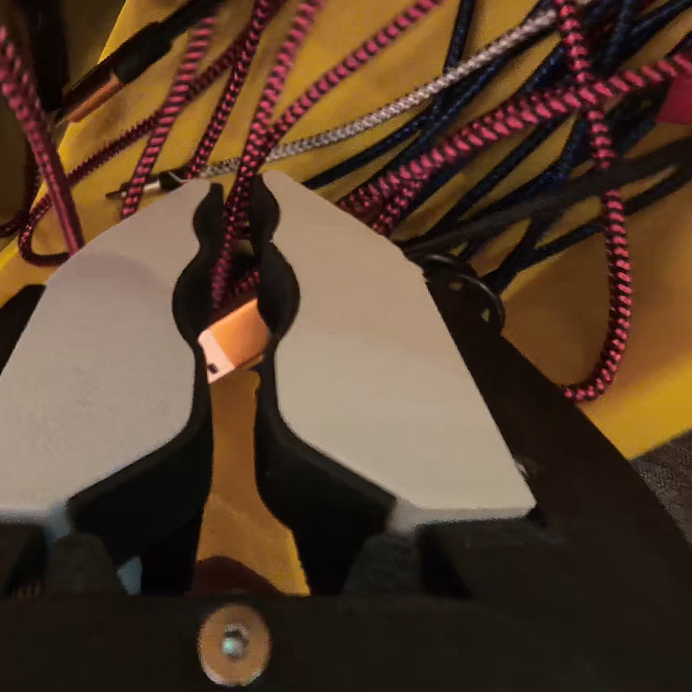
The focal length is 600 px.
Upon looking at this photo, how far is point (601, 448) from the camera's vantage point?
7.9 centimetres

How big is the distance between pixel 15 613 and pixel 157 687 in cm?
1.4

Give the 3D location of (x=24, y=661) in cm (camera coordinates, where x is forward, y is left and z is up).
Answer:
(5.0, 2.6, -2.5)

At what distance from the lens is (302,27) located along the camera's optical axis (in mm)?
115

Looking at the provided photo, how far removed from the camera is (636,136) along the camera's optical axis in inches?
5.10

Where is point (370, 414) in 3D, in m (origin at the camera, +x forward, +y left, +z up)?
(0.077, -0.002, -0.007)

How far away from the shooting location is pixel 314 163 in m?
0.15

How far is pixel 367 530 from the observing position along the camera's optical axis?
0.07 metres

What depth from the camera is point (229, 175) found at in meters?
0.15

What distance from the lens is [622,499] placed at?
75 mm

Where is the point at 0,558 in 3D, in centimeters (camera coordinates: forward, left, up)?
(5.8, 3.4, -2.0)

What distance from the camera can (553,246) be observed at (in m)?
0.15

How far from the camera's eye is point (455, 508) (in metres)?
0.07
